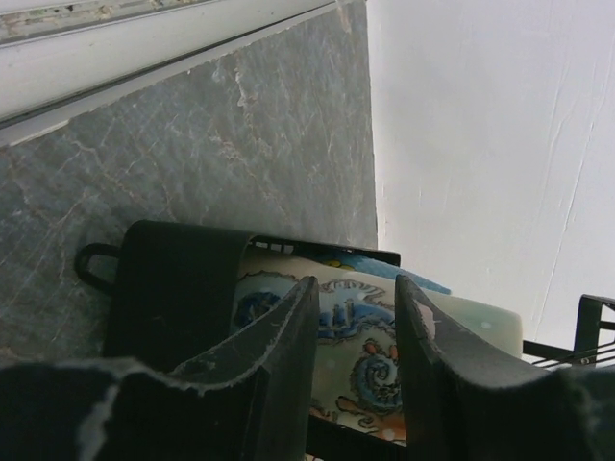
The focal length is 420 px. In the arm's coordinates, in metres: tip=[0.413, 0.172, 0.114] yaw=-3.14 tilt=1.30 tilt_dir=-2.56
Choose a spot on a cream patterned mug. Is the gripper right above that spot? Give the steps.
Cream patterned mug: pixel (360, 336)
Where the gripper would land: (127, 250)
Gap right in the image ≈ 0.005 m
Gap up in the image ≈ -0.025 m
Image right, in the arm's axes = (cos(yaw), sin(yaw)) = (cos(-3.14), sin(-3.14)) = (-1.000, -0.002)
Image up, in the arm's axes = (-sin(yaw), cos(yaw)) = (0.002, -1.000)
Move = gap right × image right + gap up × image up = 0.005 × (-1.000, -0.002) + (-0.025) × (0.002, -1.000) = (-0.005, 0.025) m
New position = tip + move = (0.413, 0.172) + (-0.005, 0.025) = (0.408, 0.197) m
Length of the move = √((-0.005)² + 0.025²) = 0.025 m
Lined up (within 0.02 m)? 0.025 ≥ 0.02, so no
